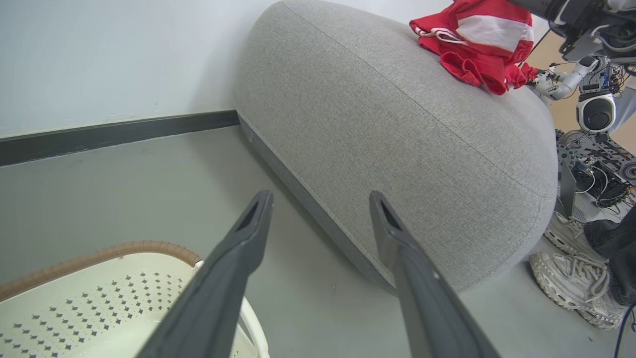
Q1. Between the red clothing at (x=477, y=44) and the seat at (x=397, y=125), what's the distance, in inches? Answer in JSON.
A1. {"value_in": 7.8}

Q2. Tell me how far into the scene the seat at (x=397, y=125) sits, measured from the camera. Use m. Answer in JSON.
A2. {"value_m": 0.304}

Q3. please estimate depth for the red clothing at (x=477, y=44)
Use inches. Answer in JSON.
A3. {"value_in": 13.7}

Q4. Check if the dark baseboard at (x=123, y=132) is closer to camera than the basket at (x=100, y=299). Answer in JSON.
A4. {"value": false}

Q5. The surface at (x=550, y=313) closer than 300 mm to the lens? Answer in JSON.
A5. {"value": false}

